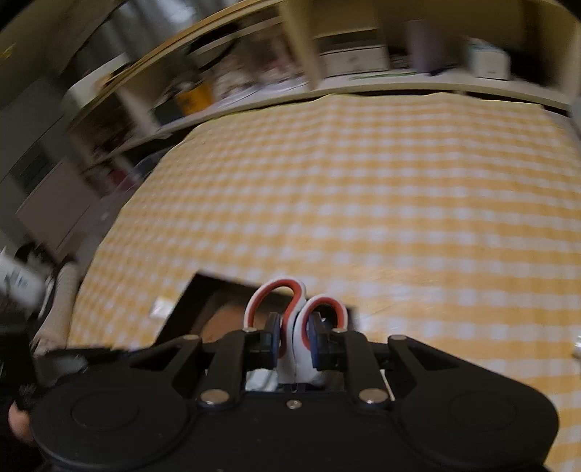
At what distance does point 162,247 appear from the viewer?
46.2 centimetres

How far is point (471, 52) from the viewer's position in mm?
413

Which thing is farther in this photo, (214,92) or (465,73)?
(214,92)

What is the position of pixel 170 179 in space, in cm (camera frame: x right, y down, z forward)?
(-30.9, -17.7, 59.4)

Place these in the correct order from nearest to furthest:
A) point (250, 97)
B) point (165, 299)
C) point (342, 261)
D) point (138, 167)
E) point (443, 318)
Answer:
point (443, 318), point (342, 261), point (165, 299), point (250, 97), point (138, 167)

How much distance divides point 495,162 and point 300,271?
354mm

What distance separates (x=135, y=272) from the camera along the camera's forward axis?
44.9cm

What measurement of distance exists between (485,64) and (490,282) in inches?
21.62

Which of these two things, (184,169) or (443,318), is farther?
(184,169)

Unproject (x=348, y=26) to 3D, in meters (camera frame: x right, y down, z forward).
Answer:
(0.127, -0.554, 0.485)

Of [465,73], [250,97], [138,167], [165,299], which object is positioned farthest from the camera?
[138,167]

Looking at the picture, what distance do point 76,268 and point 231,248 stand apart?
1.572 feet

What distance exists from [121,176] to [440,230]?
1510 millimetres

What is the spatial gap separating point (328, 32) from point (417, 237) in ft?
1.866

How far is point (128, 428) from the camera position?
0.038 meters

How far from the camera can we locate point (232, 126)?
0.639 metres

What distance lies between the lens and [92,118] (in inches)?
40.93

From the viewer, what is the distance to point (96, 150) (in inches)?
44.81

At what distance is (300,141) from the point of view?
503 mm

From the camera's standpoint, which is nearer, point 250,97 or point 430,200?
point 430,200

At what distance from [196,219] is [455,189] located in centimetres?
43.9

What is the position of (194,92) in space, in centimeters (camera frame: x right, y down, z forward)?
(-34.2, -53.3, 74.2)

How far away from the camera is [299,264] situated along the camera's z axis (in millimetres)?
357
